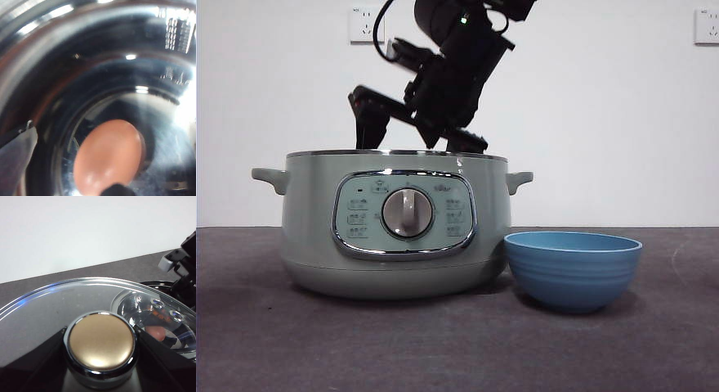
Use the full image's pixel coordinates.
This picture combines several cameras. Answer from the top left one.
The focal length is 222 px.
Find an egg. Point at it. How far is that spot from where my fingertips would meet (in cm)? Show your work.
Where the fingertips would meet: at (113, 127), depth ≈ 13.4 cm
Egg: at (108, 159), depth ≈ 14.1 cm
Forward = object depth - fingertip depth = 14.1 - 13.4 = 0.7 cm
Right of the fingertips ≈ -0.3 cm
Down from the fingertips ≈ 2.2 cm
Distance = sqrt(forward^2 + right^2 + down^2) = sqrt(0.7^2 + (-0.3)^2 + 2.2^2) = 2.3 cm
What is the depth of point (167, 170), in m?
0.185
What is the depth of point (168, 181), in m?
0.181
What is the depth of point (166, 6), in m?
0.137
